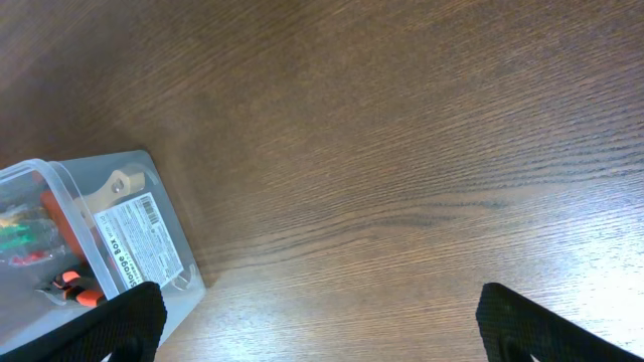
Question: How far forward until the jaws are level with the container at x=91, y=224? Round it. Write numbers in words.
Answer: Thirteen centimetres.

Question: Lateral shift needed to align the end effector with the container at x=91, y=224? Round it. Write numbers in words.
Answer: Left seventeen centimetres.

